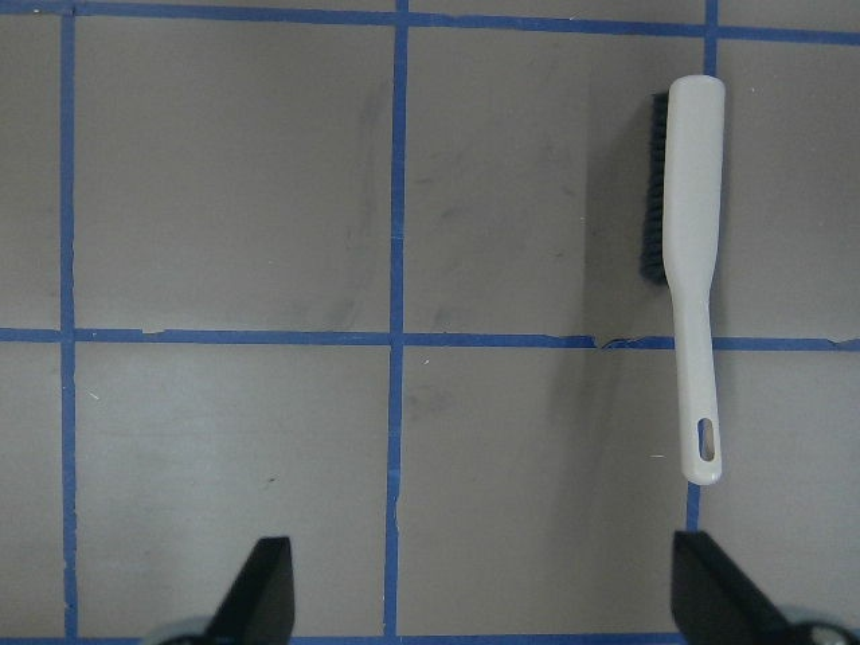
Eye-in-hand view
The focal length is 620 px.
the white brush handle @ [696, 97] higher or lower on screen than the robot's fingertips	higher
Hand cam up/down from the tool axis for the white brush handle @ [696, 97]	up
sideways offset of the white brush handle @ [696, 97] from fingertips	16.8 centimetres right
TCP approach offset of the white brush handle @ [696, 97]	28.3 centimetres
